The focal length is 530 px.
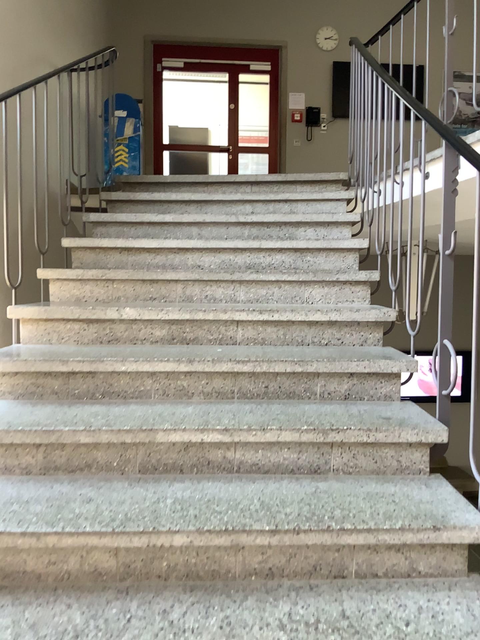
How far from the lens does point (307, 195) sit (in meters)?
3.31

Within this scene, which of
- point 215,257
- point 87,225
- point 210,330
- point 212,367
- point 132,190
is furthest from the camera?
point 132,190

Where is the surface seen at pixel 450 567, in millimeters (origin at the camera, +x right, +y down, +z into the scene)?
(550, 664, 1387)

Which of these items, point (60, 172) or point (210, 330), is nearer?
point (210, 330)

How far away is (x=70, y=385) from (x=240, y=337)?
2.25 ft

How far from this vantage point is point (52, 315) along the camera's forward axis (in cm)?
224

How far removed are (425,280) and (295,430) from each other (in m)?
0.74

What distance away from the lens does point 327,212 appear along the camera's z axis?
3.12 m

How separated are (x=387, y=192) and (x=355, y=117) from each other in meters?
0.84

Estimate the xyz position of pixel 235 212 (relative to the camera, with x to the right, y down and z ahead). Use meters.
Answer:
(-0.02, -0.60, 3.16)

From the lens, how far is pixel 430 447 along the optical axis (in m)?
1.71

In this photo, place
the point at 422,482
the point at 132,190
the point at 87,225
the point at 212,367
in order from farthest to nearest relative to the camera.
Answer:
the point at 132,190, the point at 87,225, the point at 212,367, the point at 422,482

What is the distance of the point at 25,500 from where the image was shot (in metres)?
1.49

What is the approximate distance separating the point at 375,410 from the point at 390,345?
487 millimetres

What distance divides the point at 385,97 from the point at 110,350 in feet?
6.21

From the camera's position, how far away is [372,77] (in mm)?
2826

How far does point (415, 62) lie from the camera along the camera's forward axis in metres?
3.09

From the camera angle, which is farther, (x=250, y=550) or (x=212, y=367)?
(x=212, y=367)

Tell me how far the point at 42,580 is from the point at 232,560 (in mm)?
485

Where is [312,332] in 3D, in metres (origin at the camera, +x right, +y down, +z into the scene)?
(0.30, 0.08, 2.20)

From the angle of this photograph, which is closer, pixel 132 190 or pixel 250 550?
pixel 250 550

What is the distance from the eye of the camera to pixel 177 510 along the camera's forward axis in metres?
1.42

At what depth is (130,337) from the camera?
7.18 ft
